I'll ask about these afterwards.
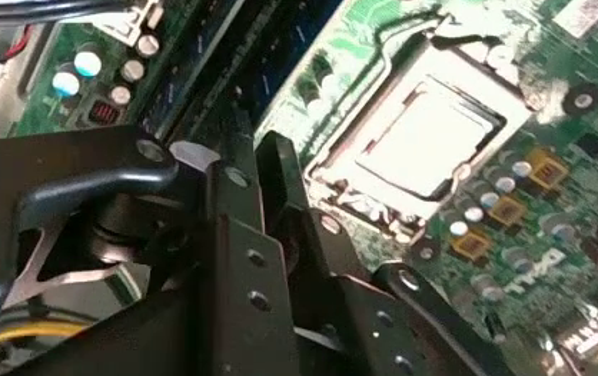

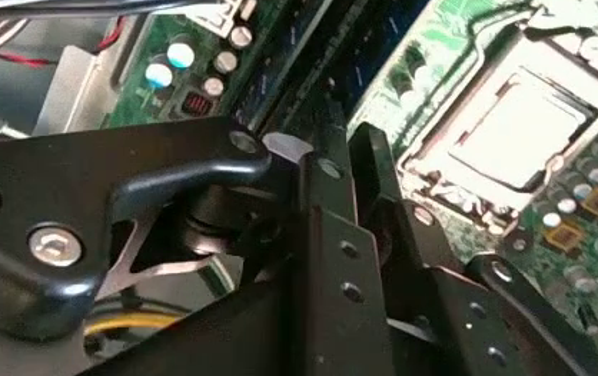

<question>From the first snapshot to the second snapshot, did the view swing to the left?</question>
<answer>Yes</answer>
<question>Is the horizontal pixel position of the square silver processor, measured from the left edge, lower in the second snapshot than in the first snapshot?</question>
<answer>No</answer>
